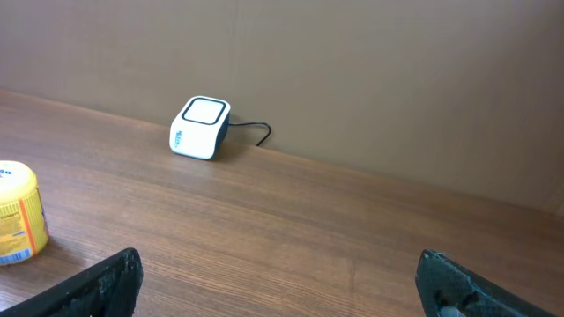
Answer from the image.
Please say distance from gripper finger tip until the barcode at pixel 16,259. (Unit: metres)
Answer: About 0.323 m.
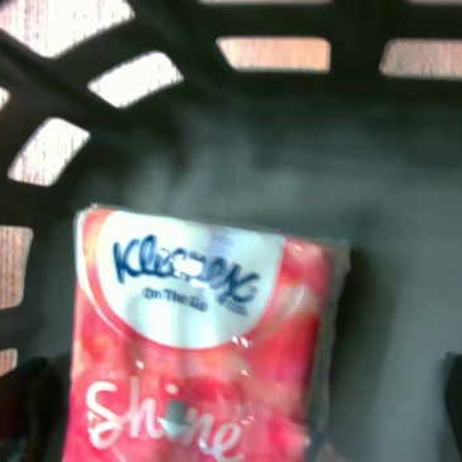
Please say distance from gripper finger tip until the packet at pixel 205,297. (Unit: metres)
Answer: About 0.032 m.
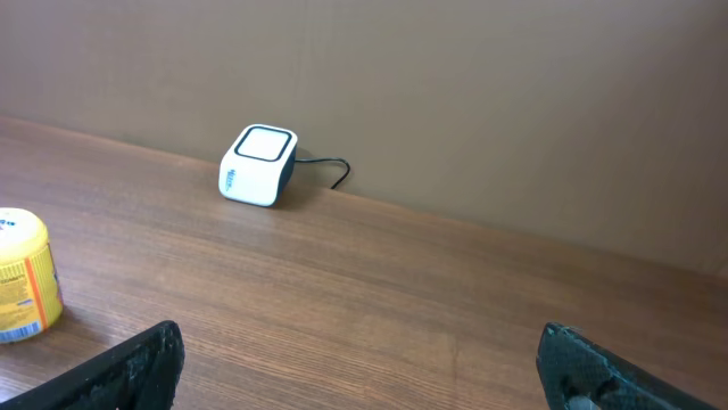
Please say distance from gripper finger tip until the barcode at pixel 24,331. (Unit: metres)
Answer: About 0.321 m.
